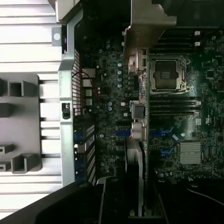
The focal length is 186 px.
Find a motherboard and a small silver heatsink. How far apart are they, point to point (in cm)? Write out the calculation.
Motherboard: pixel (209, 116), depth ~ 37.8 cm
Small silver heatsink: pixel (190, 152), depth ~ 37.6 cm
Difference in the image plane ~ 8.5 cm
Depth difference = 37.8 - 37.6 = 0.2 cm
Straight-line distance = sqrt(difference in the image plane**2 + depth difference**2) = sqrt(8.5**2 + 0.2**2) = 8.5 cm
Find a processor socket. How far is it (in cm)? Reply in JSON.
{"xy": [167, 73], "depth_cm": 37.1}
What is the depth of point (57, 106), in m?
0.394
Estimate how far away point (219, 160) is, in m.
0.382
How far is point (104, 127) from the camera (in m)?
0.378
